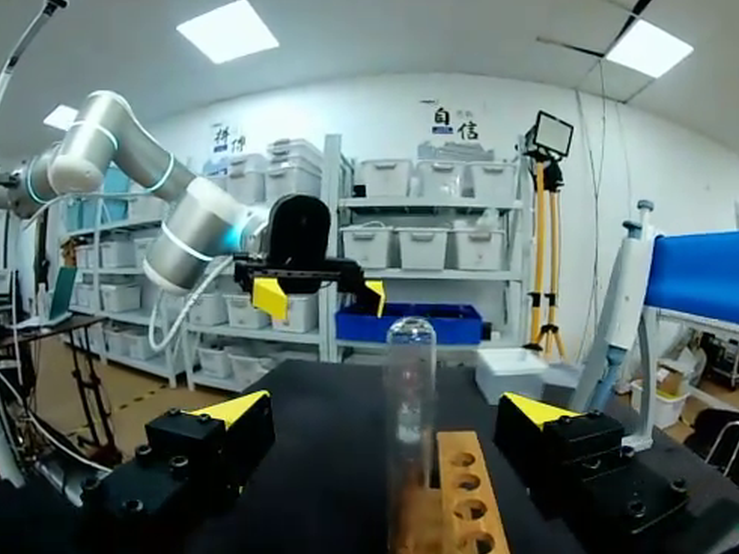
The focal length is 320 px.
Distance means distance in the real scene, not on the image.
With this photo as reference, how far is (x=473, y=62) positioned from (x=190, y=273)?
8.494 ft

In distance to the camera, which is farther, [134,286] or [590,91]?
[134,286]

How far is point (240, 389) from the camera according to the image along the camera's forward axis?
202.4cm

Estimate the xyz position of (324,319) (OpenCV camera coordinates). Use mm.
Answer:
(-276, 259, 1913)

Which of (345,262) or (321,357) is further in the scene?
(321,357)

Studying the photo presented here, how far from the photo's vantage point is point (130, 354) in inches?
91.22

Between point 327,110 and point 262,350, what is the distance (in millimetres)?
1989

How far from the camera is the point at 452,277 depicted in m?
1.726

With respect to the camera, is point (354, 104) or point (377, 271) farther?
point (354, 104)

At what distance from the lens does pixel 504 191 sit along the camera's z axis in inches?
67.20

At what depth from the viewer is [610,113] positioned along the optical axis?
6.555ft

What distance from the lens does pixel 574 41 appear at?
1432 mm

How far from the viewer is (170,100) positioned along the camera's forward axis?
238.7cm

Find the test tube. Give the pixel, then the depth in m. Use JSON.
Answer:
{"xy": [410, 380], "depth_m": 0.125}

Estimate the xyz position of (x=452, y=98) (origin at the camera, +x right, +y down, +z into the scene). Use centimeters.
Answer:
(65.5, -146.4, 224.0)

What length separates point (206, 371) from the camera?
215.6 centimetres

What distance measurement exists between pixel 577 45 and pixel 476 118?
1072mm

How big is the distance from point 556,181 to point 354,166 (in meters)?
1.468
